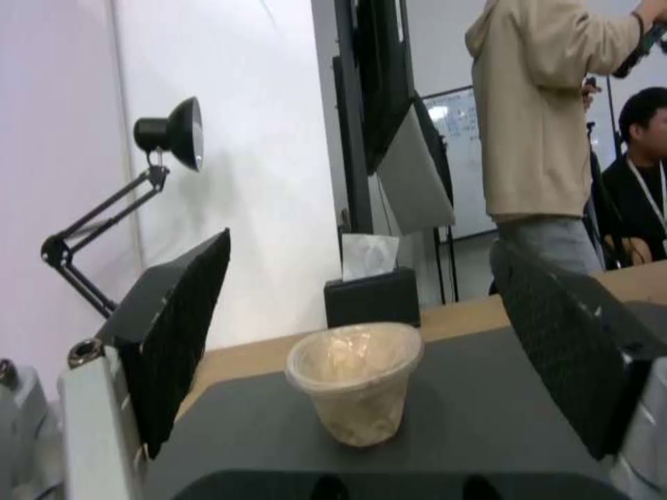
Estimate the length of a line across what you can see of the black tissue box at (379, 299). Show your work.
Physical span ≈ 19.4 cm
Edges: (325, 305), (418, 296)
Apparent span = sqrt((418 - 325)^2 + (305 - 296)^2) = 93 px
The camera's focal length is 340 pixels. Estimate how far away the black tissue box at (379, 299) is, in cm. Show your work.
Distance from the camera = focal length * physical span / apparent span = 340 * 19.4 / 93 = 70.9 cm
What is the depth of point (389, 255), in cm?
74.0
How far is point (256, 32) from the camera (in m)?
0.912
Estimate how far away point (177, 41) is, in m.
0.920
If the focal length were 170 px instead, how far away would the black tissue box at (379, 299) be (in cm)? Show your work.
Distance from the camera = focal length * physical span / apparent span = 170 * 19.4 / 93 = 35.5 cm
